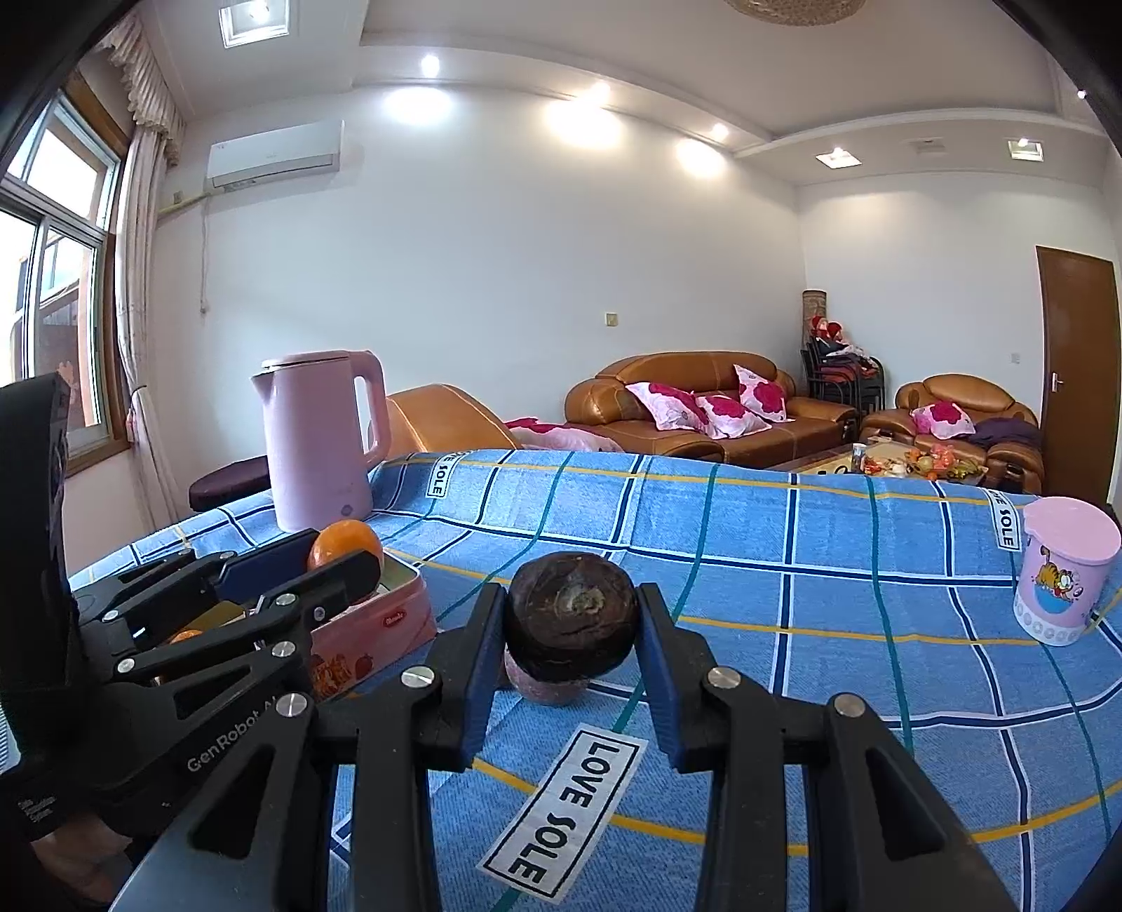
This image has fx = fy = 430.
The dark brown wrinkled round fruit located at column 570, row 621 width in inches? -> 1.4 inches.
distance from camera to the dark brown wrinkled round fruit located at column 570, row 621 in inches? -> 4.1 inches.
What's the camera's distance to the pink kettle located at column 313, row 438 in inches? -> 17.3 inches.
